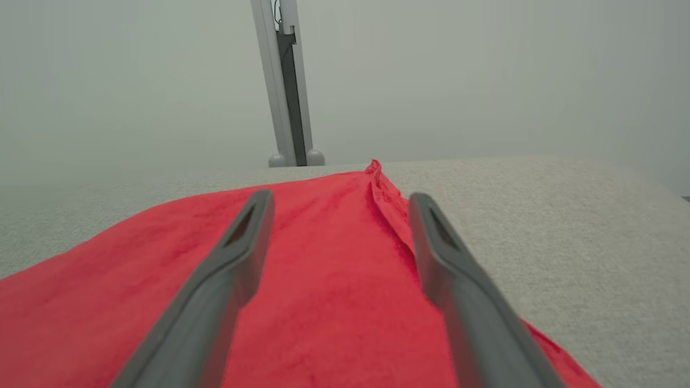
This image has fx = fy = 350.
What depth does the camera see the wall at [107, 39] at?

26.8 in

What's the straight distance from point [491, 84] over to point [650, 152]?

16.6 in

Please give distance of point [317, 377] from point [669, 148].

38.3 in

